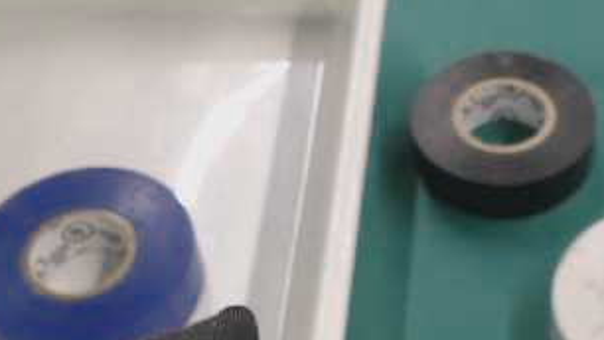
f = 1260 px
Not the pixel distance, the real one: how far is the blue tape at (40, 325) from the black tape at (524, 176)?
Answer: The estimated distance from the black tape at (524, 176) to the blue tape at (40, 325) is 16.7 cm.
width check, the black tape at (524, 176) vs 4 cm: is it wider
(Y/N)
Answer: Y.
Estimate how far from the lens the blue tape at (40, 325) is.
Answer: The estimated depth of the blue tape at (40, 325) from the camera is 39.4 cm.
